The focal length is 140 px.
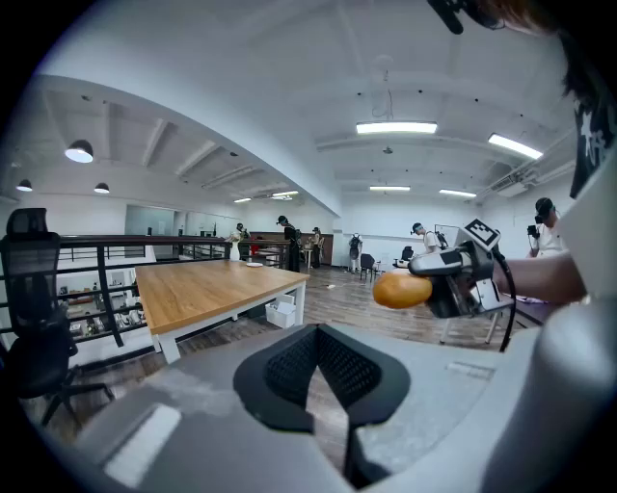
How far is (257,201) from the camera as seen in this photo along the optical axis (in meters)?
7.270

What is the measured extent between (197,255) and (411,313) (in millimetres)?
6921

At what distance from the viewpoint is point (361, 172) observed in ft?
14.857

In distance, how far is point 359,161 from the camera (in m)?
3.884

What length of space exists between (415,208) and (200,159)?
7.940m

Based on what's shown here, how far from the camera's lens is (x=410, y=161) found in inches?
131.40

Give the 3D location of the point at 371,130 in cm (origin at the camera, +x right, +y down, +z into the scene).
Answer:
(98.5, -195.1, 190.4)

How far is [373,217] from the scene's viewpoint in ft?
17.986

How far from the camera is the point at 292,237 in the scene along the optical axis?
10.814ft

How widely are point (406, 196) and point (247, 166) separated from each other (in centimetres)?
604.0

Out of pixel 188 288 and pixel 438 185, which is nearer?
pixel 188 288

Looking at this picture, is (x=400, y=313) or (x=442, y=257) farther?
(x=400, y=313)

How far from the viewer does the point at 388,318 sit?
1.940m

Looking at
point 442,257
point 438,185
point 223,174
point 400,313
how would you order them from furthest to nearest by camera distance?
point 223,174
point 438,185
point 400,313
point 442,257

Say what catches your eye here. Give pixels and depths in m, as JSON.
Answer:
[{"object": "white box", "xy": [283, 314], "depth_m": 1.552}]

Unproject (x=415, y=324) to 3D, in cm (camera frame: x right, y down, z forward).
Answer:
(148.7, 107.5, 168.8)

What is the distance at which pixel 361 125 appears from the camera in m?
1.849

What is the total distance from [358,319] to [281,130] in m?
3.372
